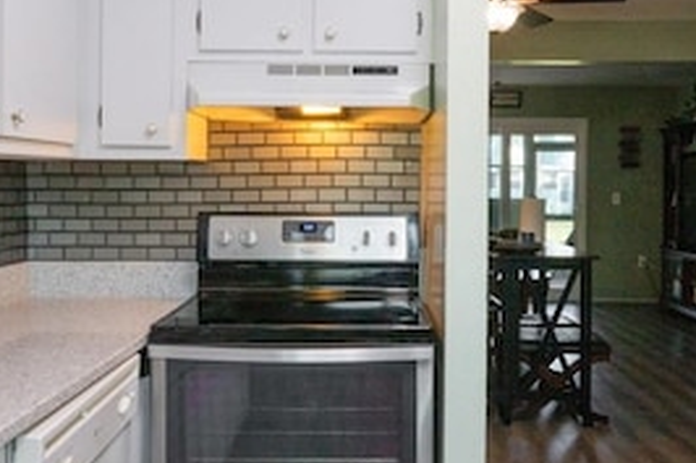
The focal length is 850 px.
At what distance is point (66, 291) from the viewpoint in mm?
2886

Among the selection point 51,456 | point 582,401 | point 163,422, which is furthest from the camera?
point 582,401

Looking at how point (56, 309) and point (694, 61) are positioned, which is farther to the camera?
point (694, 61)

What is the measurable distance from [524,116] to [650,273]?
2.15m

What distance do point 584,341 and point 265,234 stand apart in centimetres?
240

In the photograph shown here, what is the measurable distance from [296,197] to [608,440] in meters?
2.31

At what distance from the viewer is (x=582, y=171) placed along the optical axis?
9161 millimetres

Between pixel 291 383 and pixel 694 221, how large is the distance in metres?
6.03

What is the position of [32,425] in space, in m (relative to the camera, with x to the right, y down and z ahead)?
(-0.56, 0.34, 1.53)

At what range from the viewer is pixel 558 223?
928 centimetres

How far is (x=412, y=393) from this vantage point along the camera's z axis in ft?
7.26

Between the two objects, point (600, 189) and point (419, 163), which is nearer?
point (419, 163)

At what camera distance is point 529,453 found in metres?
4.03

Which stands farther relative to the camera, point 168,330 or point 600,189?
point 600,189

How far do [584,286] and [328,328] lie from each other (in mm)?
2643

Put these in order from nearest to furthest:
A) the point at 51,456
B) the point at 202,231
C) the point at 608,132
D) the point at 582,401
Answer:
the point at 51,456 < the point at 202,231 < the point at 582,401 < the point at 608,132

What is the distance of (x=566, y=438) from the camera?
431 cm

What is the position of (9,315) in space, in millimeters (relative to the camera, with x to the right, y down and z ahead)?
(-1002, 245, 2528)

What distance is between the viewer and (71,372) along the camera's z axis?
69.7 inches

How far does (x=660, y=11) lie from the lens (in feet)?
18.3

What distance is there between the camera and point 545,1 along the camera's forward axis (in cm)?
444

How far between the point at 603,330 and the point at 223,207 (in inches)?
211

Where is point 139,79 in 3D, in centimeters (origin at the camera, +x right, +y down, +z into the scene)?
(-63, -46, 257)
